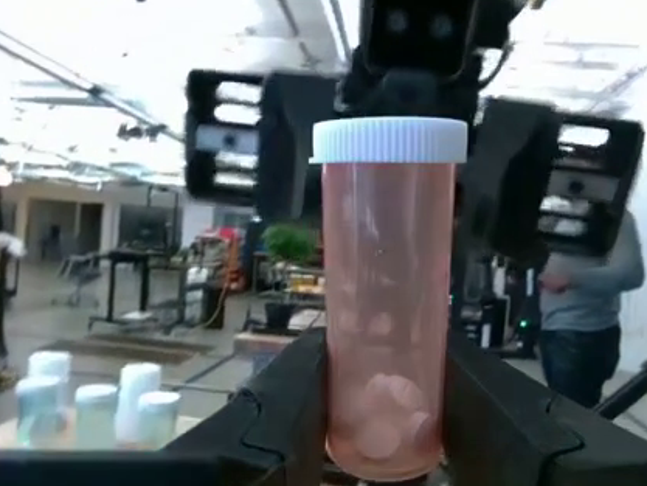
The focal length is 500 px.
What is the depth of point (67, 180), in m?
5.130
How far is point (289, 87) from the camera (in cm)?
20.6
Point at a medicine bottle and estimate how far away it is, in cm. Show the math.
Position in the image: (393, 294)
Edges: (388, 117), (388, 480)
Size in pixels = 480 - 117 = 363 px
Real size ≈ 6.3 cm
Distance = focal length · real size / size in pixels = 500 · 6.3 / 363 = 8.7 cm
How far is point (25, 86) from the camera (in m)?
4.866
